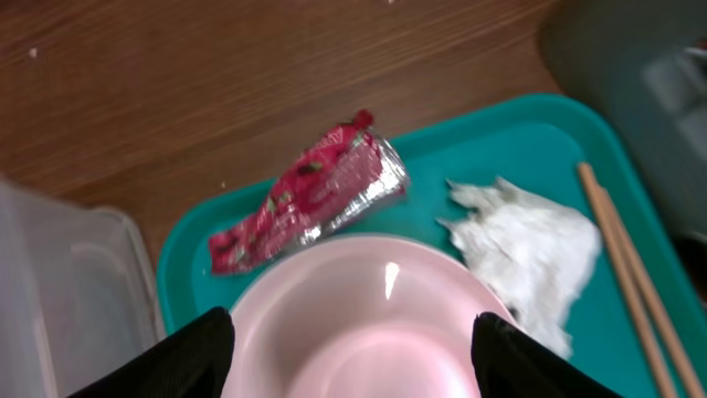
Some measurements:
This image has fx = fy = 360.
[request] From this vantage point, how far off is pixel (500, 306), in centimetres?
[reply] 20.3 cm.
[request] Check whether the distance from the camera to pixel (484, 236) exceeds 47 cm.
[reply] No.
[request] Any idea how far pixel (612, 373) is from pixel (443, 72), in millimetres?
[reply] 228 mm.
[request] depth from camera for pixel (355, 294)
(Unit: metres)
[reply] 0.216 m.
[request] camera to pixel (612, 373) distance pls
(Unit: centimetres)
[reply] 22.1 cm.
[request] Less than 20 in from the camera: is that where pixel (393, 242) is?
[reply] Yes.
